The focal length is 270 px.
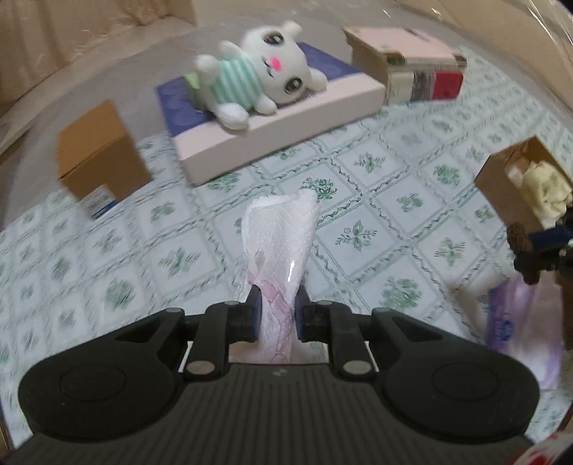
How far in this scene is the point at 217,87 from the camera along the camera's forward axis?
30.6 centimetres

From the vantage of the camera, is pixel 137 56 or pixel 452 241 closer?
pixel 452 241

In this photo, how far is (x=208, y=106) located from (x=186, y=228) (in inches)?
6.75

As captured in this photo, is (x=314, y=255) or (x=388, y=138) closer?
(x=314, y=255)

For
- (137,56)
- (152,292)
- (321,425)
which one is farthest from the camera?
(137,56)

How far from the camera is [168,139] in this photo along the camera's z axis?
0.438 meters

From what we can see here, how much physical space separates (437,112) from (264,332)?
53.6 cm

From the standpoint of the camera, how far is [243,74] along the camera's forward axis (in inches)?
12.01

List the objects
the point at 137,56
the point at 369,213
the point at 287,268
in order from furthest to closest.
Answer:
1. the point at 137,56
2. the point at 369,213
3. the point at 287,268

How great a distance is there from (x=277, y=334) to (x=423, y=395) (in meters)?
0.092

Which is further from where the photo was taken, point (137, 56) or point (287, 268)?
point (137, 56)

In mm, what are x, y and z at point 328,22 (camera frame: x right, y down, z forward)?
(181, -747, 756)

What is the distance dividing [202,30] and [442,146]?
0.947 meters

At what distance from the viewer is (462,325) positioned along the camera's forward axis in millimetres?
245

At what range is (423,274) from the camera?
0.285 m

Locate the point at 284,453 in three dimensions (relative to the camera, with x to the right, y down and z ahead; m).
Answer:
(0.001, 0.041, 0.035)

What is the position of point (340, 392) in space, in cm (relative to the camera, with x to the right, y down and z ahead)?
(1.4, 3.8, 5.2)

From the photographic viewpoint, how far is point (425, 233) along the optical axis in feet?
1.020

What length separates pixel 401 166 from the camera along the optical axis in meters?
0.369

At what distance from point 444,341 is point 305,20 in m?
1.066

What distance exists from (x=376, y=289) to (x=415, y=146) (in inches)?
10.14

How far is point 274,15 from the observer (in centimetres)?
83.7

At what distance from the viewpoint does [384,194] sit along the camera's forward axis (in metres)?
0.346
